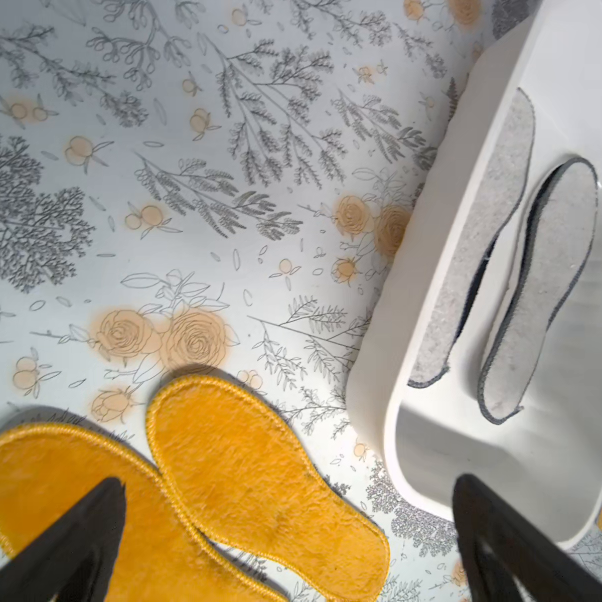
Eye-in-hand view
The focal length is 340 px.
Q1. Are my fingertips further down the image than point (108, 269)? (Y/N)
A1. Y

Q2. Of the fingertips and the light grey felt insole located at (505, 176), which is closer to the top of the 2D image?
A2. The light grey felt insole located at (505, 176)

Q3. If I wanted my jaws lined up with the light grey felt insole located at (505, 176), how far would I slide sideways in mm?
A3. 185mm right

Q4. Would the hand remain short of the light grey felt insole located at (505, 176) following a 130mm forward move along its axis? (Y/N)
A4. Y

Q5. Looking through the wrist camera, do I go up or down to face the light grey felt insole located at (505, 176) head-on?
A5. Up

